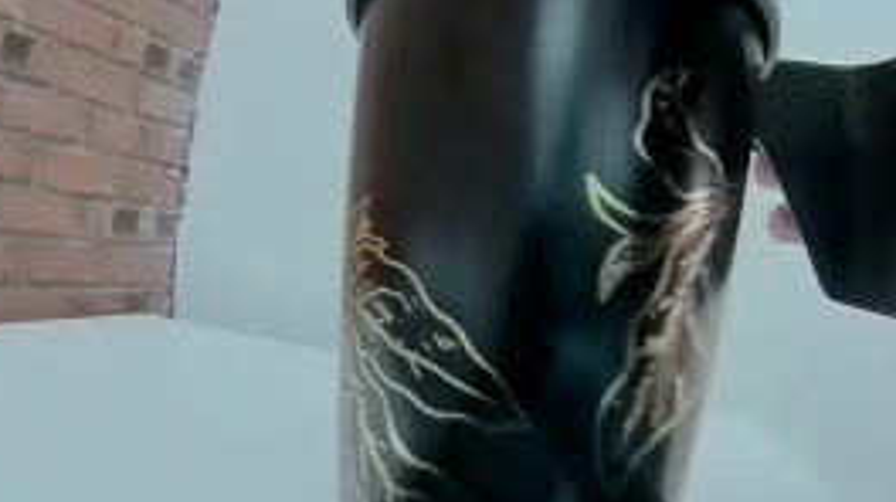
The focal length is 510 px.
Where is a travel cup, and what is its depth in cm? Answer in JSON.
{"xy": [544, 330], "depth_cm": 7.4}
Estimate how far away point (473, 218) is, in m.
0.074
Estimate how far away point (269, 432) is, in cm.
32.7
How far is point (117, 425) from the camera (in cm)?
27.9
